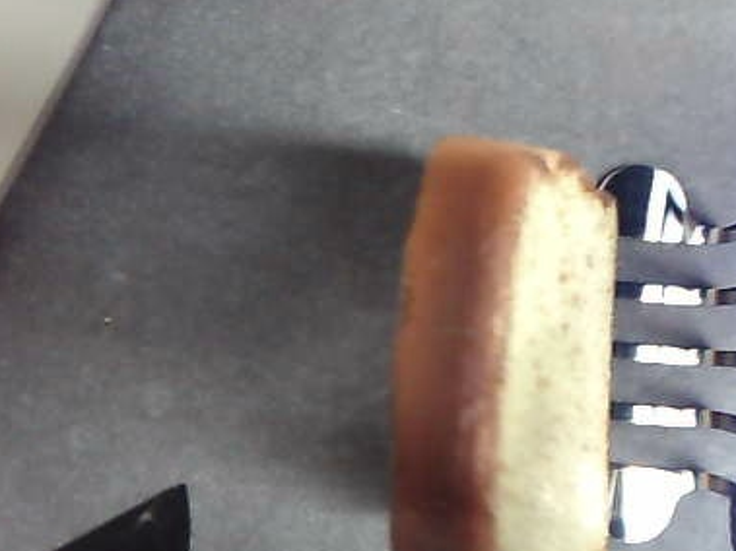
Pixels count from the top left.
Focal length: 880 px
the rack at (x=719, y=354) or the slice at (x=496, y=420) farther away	the rack
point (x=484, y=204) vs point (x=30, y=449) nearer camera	point (x=484, y=204)
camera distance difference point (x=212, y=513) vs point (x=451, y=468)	140mm
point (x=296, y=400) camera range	283mm
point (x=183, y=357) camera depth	290mm
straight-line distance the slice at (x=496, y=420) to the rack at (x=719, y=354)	145mm
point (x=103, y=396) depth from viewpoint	292mm
